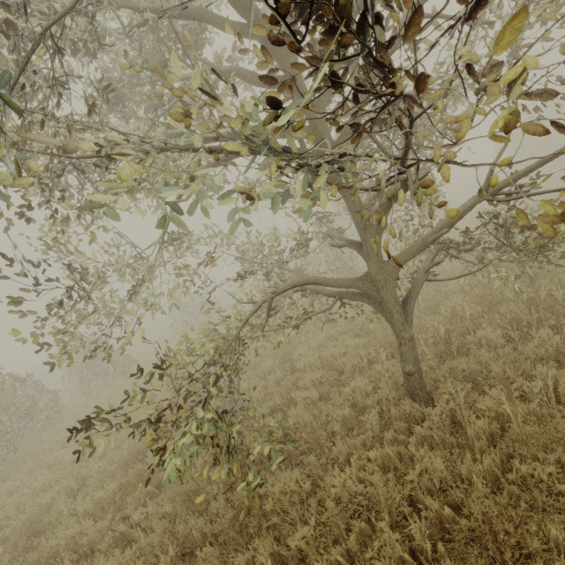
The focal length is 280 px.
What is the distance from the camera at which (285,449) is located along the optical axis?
15.8 feet

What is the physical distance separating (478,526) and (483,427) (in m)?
1.35

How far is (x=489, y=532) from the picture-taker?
2621 mm

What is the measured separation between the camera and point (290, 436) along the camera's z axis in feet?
18.0

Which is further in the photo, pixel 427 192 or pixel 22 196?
pixel 22 196

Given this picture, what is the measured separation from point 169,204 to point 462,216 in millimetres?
3171

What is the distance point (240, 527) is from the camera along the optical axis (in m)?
3.66

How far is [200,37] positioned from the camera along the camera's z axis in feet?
15.6

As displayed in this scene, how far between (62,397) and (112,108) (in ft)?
55.7

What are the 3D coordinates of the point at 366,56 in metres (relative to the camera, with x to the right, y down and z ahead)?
(0.40, -1.07, 1.33)

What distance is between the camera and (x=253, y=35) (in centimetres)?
348

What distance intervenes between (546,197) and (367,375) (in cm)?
1276

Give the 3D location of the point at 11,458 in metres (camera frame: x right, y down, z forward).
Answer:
(-9.47, 6.15, 9.86)

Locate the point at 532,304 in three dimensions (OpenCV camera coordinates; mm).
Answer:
(5271, 455, 5949)

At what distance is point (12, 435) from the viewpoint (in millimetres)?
10469

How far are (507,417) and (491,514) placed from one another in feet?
5.44

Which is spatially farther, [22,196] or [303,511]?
[303,511]

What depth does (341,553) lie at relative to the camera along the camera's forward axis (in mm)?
3105

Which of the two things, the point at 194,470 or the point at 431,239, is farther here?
the point at 194,470

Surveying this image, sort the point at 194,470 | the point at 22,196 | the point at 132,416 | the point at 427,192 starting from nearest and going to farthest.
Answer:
the point at 427,192
the point at 22,196
the point at 194,470
the point at 132,416

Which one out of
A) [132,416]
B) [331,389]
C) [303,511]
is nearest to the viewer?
[303,511]

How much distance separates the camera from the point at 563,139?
2094 cm

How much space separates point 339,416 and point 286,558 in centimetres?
211
